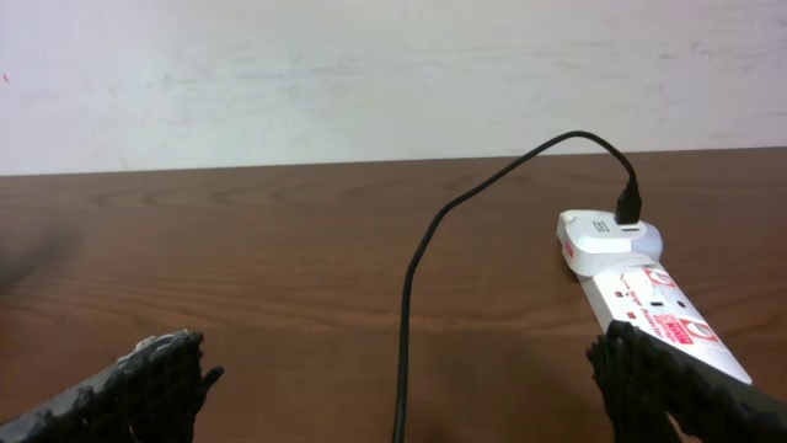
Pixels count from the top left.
Question: From the jaws, how far left or right is the white adapter? Answer in cm. Number only. Positive means right.
Answer: 18.1

Question: Does the TCP fall short of the white adapter after 30 centimetres along its heading? (Y/N)
Answer: N

